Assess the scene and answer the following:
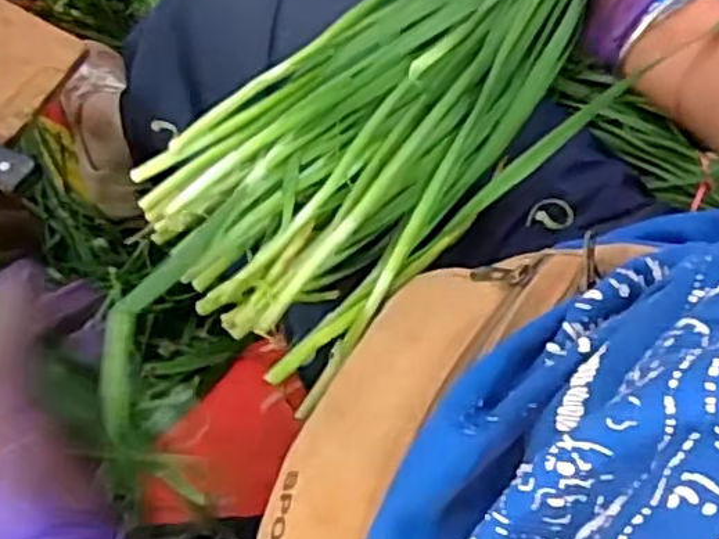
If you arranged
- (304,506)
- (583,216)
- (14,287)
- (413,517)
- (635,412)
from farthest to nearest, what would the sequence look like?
1. (583,216)
2. (14,287)
3. (304,506)
4. (413,517)
5. (635,412)

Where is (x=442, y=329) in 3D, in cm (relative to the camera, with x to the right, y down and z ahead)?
(3.2, 2.3, 31.6)

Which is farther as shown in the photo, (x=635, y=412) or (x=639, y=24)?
(x=639, y=24)

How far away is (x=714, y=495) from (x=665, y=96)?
1.028 feet

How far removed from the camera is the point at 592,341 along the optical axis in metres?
0.275

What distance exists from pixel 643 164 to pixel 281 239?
21.66 inches

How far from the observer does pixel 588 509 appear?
0.211m

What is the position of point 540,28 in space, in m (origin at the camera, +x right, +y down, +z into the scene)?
(0.093, -0.124, 0.432)

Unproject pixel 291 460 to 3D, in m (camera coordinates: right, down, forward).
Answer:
(-0.026, 0.074, 0.323)

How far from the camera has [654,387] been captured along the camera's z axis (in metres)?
0.193

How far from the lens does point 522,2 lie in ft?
1.382

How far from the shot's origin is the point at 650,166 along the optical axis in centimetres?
81.3

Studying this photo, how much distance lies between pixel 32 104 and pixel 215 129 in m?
0.327

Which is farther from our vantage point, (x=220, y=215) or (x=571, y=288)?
(x=220, y=215)

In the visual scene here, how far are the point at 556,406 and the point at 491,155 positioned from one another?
0.192m

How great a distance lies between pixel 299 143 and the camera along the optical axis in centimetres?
39.2

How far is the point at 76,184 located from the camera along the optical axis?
97.0 cm

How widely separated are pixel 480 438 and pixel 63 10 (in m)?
0.956

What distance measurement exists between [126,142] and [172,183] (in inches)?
17.80

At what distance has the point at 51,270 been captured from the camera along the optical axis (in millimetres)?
801

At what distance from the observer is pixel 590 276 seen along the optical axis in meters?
0.317

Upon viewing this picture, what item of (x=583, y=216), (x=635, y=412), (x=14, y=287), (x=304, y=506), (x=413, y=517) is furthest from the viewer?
(x=583, y=216)
